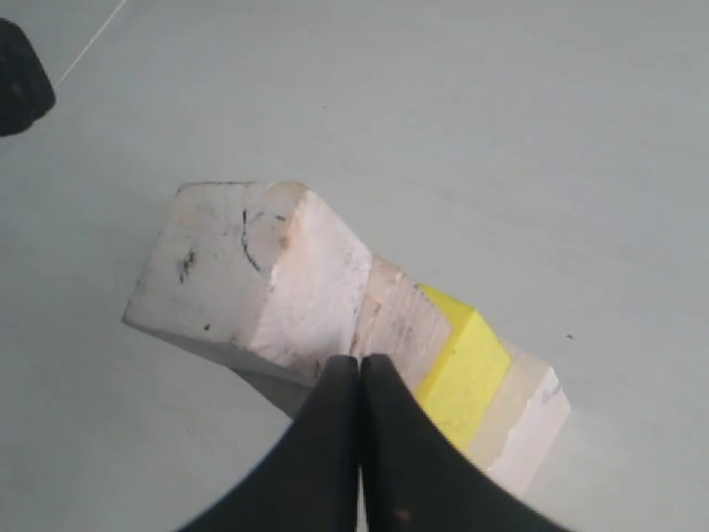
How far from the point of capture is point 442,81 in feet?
1.43

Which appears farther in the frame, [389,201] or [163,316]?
[389,201]

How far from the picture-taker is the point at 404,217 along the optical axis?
389 mm

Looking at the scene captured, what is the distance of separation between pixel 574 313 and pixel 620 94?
156mm

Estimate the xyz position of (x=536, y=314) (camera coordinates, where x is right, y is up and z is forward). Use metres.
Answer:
(0.106, -0.040, 0.318)

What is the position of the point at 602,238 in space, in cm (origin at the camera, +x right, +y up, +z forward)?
(14.6, 0.4, 32.2)

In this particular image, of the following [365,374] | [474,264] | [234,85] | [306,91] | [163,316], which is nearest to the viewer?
[365,374]

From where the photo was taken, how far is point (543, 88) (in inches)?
15.39

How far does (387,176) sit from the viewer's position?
0.41m

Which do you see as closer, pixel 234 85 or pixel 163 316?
pixel 163 316

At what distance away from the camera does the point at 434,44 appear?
459 mm

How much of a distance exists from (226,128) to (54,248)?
21.4cm

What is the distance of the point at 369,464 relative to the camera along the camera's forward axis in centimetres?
9.3

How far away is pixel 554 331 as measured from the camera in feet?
1.01

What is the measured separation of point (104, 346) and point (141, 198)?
5.85 inches

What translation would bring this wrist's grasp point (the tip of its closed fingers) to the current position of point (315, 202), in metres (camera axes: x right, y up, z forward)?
(-0.010, 0.044, 0.006)

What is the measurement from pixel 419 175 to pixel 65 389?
1.099ft

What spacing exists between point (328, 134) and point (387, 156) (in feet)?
0.22

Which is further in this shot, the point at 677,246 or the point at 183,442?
the point at 183,442

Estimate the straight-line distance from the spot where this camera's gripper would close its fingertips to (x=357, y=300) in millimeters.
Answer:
31

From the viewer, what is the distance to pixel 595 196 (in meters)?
0.34

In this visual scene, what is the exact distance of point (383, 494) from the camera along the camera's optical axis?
0.07 meters

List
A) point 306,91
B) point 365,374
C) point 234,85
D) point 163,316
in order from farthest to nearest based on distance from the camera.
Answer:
point 234,85
point 306,91
point 163,316
point 365,374

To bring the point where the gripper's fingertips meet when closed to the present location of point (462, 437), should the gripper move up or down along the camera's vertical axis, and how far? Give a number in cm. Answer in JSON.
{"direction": "down", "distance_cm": 4.1}

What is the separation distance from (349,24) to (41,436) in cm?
44.4

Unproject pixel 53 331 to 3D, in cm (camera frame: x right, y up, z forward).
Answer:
(-26.8, -7.8, 49.4)

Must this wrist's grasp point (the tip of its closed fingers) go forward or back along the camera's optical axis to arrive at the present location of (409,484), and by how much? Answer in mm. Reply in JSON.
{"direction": "back", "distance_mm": 50}
